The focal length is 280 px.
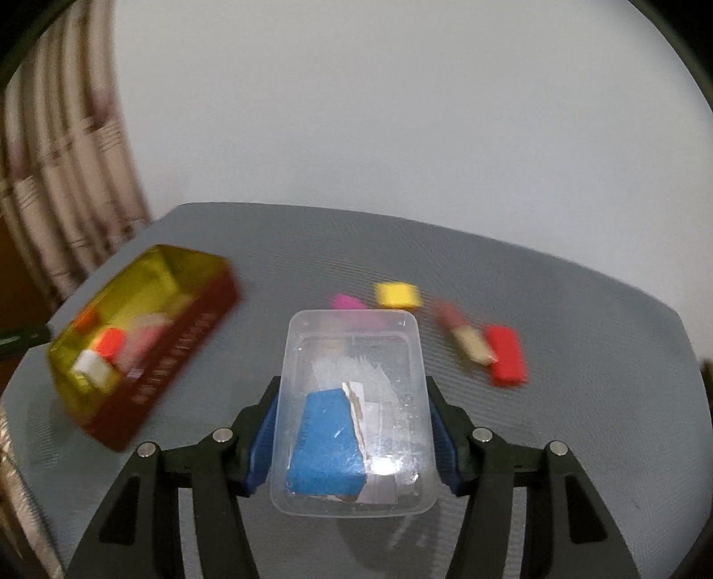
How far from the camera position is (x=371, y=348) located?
112mm

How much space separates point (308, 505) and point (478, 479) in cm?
5.5

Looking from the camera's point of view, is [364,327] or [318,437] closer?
[318,437]

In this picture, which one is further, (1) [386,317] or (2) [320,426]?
(1) [386,317]

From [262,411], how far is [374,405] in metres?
0.040

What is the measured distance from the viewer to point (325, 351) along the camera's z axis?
11.0cm

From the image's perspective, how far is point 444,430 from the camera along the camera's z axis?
0.077 meters

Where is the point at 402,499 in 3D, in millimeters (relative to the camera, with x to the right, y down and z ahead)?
(15, 69, 72)

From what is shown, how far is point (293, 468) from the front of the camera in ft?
0.248

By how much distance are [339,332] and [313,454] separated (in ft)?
0.175

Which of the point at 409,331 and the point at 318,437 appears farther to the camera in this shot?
the point at 409,331

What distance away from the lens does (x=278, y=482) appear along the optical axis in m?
0.072

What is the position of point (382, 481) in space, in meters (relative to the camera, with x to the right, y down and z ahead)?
(0.009, 0.063, 0.075)

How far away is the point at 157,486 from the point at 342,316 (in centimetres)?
10.1

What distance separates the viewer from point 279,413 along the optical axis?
8.8 cm

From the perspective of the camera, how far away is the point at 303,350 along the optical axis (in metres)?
0.111

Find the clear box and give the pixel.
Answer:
(352, 401)

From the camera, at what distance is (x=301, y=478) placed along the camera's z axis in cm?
7.4
